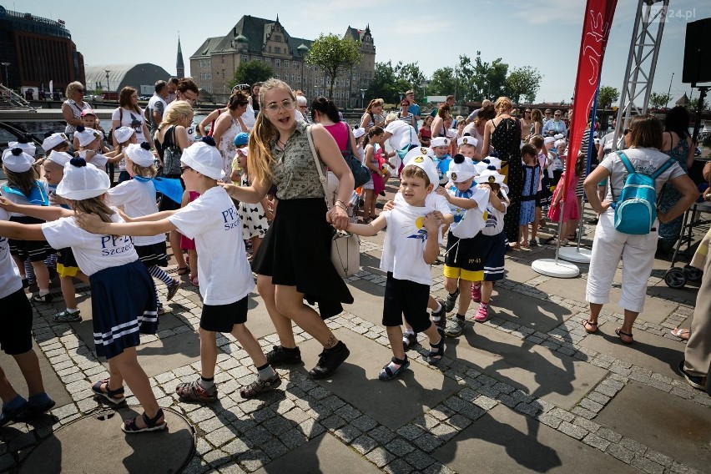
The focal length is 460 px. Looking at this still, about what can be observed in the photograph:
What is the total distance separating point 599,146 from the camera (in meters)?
10.3

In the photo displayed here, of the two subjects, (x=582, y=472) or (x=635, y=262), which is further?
(x=635, y=262)

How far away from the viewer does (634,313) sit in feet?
14.3

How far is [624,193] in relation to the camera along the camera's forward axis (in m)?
4.20

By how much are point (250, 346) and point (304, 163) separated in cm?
139

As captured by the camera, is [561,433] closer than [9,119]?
Yes

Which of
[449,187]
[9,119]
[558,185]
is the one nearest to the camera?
[449,187]

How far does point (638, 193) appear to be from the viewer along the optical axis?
413cm

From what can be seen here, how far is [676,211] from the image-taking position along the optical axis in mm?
4227

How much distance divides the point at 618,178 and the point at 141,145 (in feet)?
15.7

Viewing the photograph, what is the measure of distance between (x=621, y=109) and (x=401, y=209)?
6.16 metres

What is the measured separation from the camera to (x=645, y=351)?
4.30 metres

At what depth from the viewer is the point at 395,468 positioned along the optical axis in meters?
2.75

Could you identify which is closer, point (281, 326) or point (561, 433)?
point (561, 433)

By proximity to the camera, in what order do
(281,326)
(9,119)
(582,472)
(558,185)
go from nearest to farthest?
(582,472) → (281,326) → (558,185) → (9,119)

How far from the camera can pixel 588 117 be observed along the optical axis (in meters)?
6.28

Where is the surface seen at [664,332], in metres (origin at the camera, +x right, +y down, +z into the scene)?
(3.19, 0.99, 4.70)

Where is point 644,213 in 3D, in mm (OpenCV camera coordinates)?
(2592, -213, 4082)

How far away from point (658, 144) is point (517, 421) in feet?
9.46

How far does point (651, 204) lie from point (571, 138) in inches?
95.5

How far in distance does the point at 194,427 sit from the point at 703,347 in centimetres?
400

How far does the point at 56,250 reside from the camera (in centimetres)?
544

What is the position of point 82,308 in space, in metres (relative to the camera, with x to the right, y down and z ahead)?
(-2.95, 0.77, 4.92)
